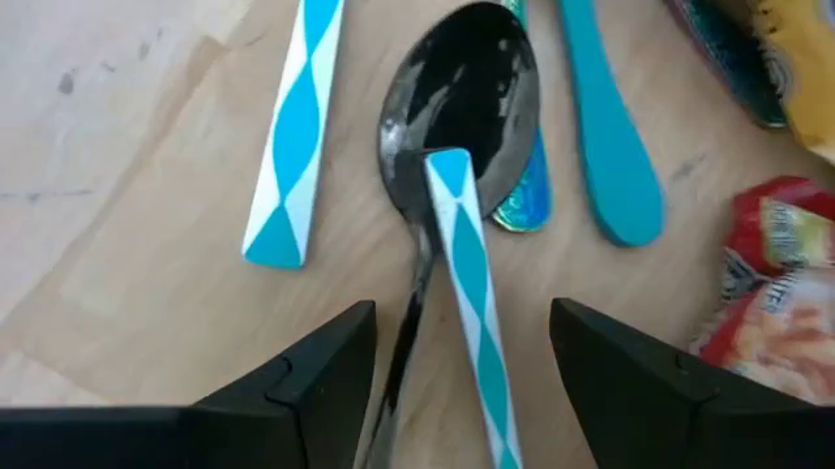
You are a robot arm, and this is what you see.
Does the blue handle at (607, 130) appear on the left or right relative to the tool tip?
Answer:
To grasp the blue handle at (607, 130), the jaws have to slide right.
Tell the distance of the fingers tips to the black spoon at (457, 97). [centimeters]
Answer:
The gap from the gripper tips to the black spoon at (457, 97) is around 5.5 cm.
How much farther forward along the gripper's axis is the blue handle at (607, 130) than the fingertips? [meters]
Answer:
In the gripper's forward direction, the gap from the tips to the blue handle at (607, 130) measures 0.022 m.
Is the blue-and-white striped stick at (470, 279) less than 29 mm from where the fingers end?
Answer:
yes
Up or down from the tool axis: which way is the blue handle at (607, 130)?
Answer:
In the end effector's frame, the vertical direction toward the blue handle at (607, 130) is up.
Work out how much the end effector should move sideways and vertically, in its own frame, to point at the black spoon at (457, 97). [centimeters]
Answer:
In gripper coordinates, pointing the fingers straight at the black spoon at (457, 97) calls for a shift of 0.1 cm to the left and 5.3 cm up.
